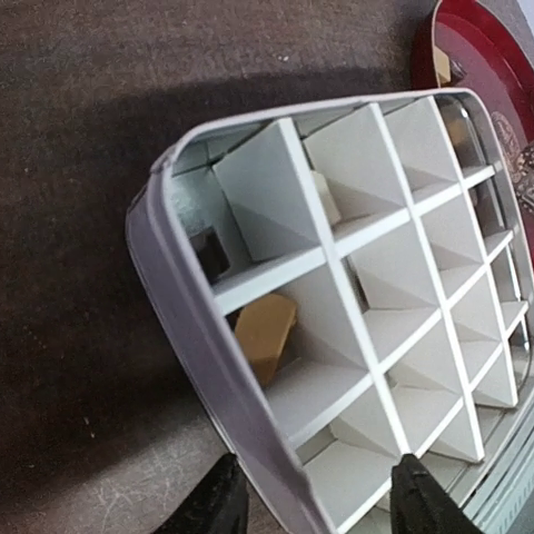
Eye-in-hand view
Determine how far the end effector tips are from the red plate seen at 470,33. (Unit: inches)
=> Approx. 15.5 inches
